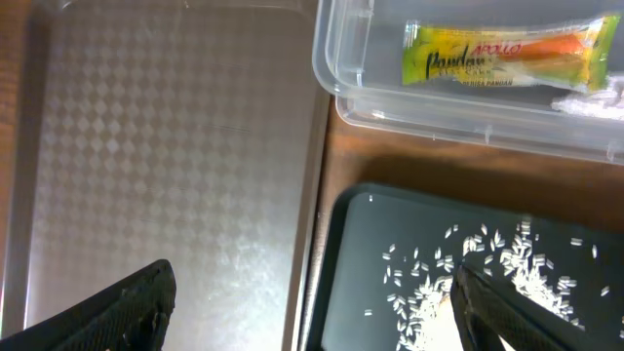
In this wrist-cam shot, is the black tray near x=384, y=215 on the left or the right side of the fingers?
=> right
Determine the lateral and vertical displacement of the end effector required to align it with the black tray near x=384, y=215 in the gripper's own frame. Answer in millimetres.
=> 60 to the right; 67 down
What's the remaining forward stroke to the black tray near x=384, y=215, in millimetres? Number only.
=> 148
